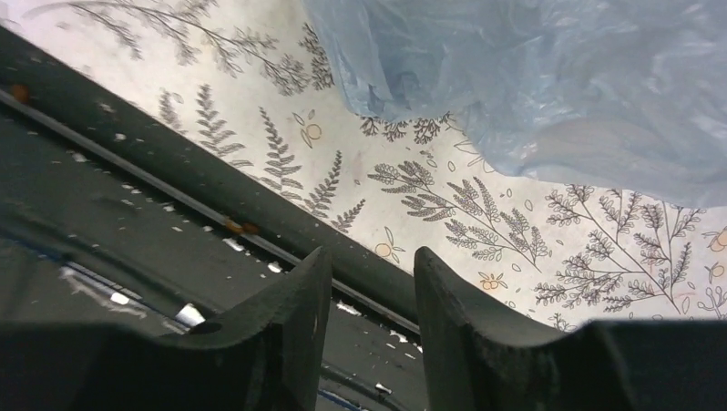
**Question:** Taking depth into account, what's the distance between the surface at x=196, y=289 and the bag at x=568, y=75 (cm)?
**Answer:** 22.6 cm

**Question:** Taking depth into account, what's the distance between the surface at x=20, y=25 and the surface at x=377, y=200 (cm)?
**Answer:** 18.6 cm

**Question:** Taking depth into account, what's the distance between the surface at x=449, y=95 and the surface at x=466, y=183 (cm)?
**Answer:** 4.6 cm

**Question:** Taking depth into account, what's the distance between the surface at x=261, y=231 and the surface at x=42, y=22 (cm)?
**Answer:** 13.9 cm

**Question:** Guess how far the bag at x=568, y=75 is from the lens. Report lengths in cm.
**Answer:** 18.7 cm

